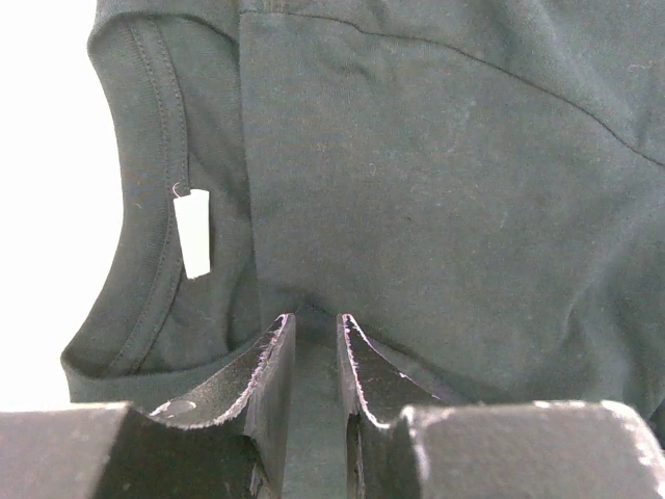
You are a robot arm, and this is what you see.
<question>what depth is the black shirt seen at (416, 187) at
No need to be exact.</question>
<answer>about 17 cm</answer>
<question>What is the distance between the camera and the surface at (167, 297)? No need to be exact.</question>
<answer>about 17 cm</answer>
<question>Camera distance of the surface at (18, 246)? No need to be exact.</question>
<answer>about 16 cm</answer>
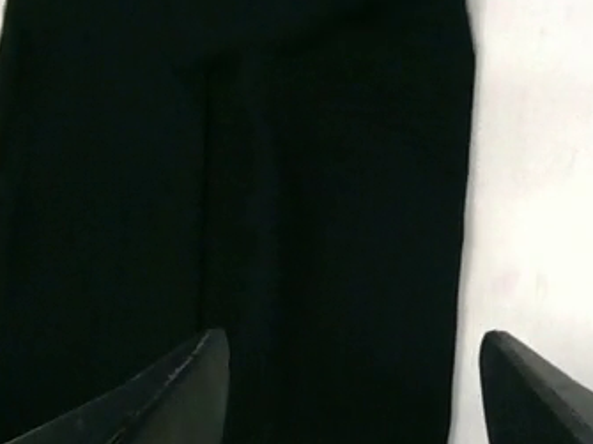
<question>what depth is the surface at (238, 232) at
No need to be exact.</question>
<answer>about 34 cm</answer>
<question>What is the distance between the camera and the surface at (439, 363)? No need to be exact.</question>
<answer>about 30 cm</answer>
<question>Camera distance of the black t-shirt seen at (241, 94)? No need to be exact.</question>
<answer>about 34 cm</answer>
